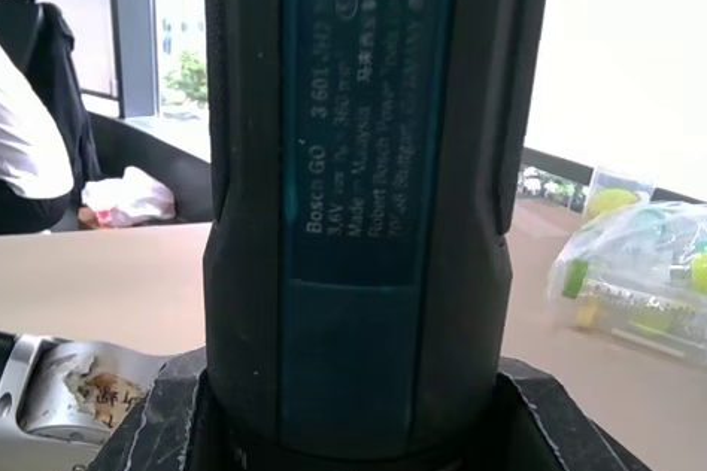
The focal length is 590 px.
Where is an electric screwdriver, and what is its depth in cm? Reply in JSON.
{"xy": [372, 67], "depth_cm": 5.6}
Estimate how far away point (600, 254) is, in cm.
51.8
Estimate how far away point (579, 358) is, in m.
0.470
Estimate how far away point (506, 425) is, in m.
0.075
